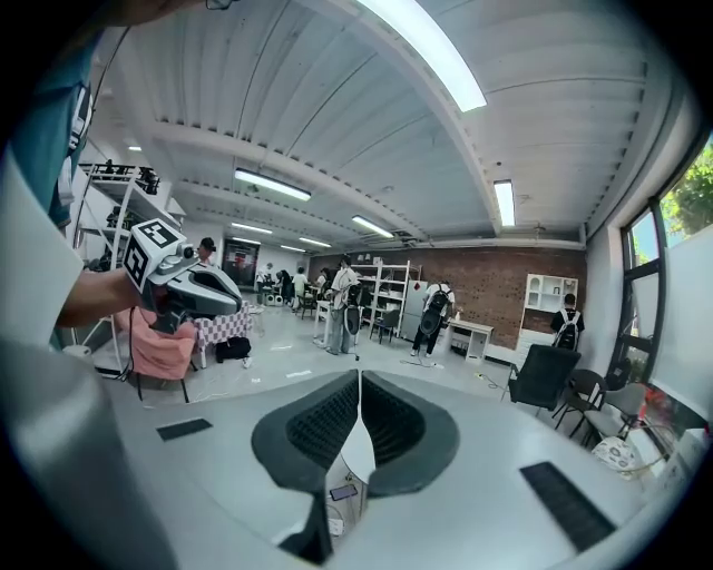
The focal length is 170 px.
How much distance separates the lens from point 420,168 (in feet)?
7.33

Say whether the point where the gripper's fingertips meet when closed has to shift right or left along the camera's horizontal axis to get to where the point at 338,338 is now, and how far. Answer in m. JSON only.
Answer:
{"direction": "left", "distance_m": 0.361}

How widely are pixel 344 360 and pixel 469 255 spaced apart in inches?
166.97

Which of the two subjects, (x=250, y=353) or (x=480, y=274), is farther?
(x=480, y=274)

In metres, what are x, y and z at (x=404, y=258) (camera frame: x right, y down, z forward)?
(1.728, -1.110, 5.874)

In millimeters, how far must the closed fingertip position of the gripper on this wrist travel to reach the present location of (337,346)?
3352

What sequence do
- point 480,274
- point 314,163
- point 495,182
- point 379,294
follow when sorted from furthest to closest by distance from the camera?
1. point 379,294
2. point 480,274
3. point 314,163
4. point 495,182

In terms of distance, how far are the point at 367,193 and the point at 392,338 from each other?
3.91m

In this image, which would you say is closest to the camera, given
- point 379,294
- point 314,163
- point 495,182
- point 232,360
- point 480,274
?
point 495,182

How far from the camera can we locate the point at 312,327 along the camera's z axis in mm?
4814

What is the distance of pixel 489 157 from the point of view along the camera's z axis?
1548 millimetres

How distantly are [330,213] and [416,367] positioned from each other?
15.037 ft

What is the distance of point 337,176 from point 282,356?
347.3 centimetres

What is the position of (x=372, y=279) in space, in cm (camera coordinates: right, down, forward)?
(56.7, -34.8, 598.9)

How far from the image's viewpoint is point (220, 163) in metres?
2.30

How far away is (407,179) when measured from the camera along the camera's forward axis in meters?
2.59

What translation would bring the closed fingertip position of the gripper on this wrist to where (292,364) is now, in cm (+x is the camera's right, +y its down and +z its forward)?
(-105.5, 118.5, 245.5)

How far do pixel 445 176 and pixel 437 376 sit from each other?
3.43m

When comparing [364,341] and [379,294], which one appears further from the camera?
[379,294]

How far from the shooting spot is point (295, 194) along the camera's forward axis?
279.5cm

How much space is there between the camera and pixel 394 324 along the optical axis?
13.989 feet

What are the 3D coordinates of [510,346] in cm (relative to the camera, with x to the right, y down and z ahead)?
(377.3, 139.9, 317.0)

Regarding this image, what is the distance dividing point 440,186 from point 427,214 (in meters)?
1.22

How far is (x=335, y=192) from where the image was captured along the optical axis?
9.991 feet

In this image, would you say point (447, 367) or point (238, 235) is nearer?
point (447, 367)

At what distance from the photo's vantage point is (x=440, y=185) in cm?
252.3

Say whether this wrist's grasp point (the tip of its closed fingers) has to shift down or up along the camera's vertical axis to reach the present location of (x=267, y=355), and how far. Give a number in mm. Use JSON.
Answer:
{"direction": "down", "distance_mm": 1108}
